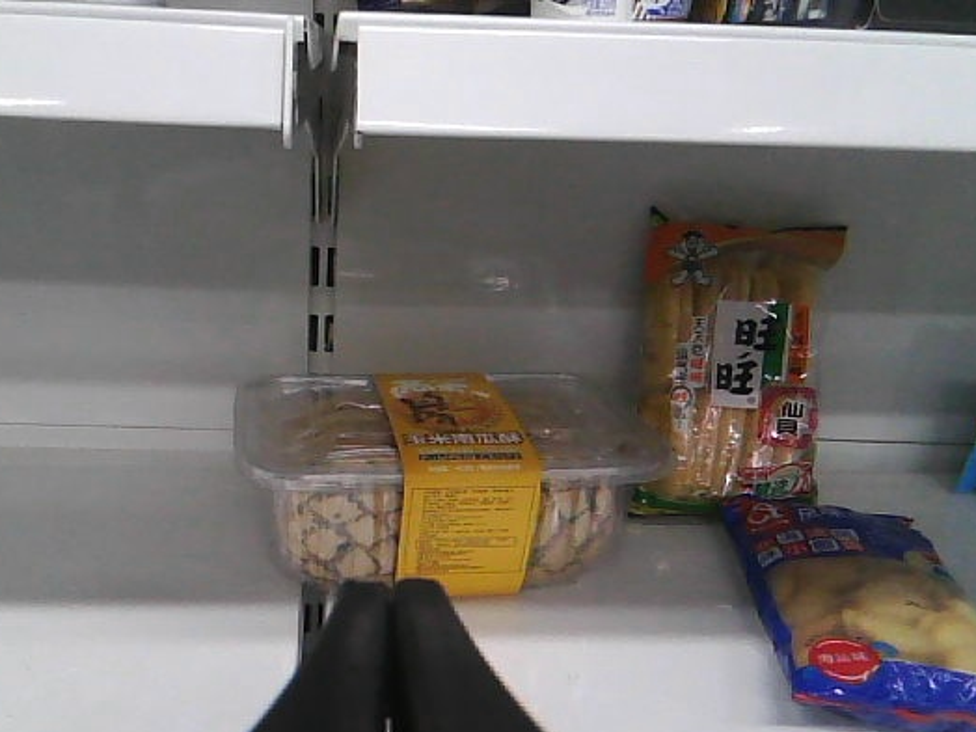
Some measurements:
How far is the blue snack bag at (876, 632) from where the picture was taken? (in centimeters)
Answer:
That's 44.1 cm.
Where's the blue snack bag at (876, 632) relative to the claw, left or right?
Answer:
Right, no doubt.
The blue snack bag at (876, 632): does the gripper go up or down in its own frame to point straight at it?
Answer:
You'd move down.
